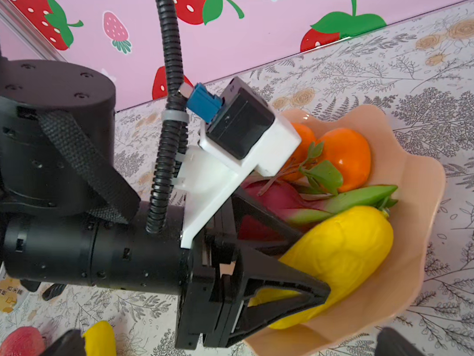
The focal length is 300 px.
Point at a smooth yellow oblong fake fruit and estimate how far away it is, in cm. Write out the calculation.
Position in the image: (345, 246)
Edges: (300, 238), (347, 295)
Apparent size = sqrt((347 - 300)**2 + (295 - 238)**2) = 74 px
True size ~ 5.2 cm
Distance = focal length * true size / apparent size = 300 * 5.2 / 74 = 21.1 cm
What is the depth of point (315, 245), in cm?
21.4
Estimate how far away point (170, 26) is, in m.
0.133
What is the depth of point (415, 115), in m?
0.344
